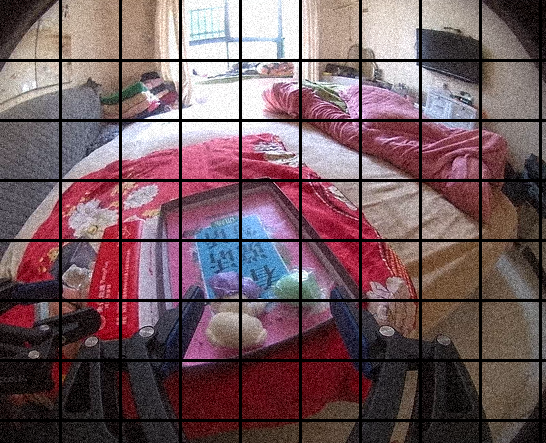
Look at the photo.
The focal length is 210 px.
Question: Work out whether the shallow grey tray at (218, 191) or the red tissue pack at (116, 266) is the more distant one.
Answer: the shallow grey tray

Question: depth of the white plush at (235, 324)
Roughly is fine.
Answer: 19 cm

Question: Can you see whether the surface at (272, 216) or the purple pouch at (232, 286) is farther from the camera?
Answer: the surface at (272, 216)

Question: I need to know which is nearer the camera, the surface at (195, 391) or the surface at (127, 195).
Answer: the surface at (195, 391)

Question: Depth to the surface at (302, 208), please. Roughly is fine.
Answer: 38 cm

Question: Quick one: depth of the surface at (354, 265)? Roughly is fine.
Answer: 29 cm

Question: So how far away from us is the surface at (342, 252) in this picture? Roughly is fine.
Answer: 30 cm

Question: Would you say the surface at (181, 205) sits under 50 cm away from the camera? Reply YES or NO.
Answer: YES

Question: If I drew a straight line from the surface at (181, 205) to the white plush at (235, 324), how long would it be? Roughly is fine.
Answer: 27 cm

